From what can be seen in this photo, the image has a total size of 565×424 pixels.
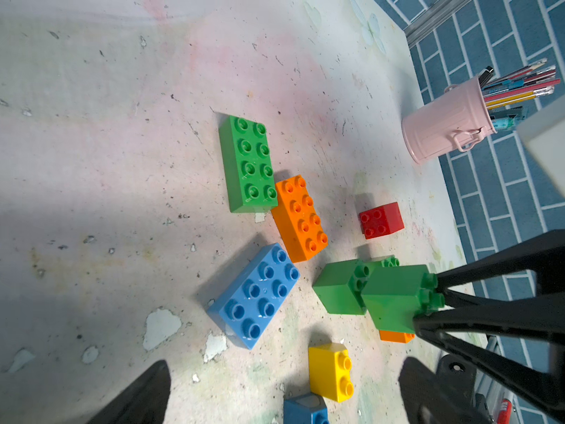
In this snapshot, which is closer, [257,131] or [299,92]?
[257,131]

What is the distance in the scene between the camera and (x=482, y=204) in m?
0.553

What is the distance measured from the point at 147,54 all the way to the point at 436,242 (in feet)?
1.599

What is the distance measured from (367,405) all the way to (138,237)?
0.247 m

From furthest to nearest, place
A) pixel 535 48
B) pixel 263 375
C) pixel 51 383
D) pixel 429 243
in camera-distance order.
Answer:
pixel 535 48 → pixel 429 243 → pixel 263 375 → pixel 51 383

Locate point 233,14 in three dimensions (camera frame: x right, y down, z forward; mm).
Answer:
(-45, -170, 231)

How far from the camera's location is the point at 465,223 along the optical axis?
1.900 feet

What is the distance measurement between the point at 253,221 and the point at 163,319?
0.287ft

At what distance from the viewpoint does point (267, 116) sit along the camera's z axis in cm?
22.7

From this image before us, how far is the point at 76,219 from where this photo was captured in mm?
122

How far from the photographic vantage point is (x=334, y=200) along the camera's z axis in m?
0.263

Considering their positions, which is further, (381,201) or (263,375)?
(381,201)

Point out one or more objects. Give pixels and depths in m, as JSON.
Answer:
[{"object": "red square brick", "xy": [381, 220], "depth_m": 0.269}]

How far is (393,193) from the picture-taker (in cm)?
36.3

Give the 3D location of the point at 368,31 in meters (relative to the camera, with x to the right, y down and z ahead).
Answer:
(0.156, -0.303, 0.447)

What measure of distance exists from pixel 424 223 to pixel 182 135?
0.414 metres

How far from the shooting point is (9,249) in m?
0.105

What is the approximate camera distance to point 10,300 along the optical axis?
101 mm
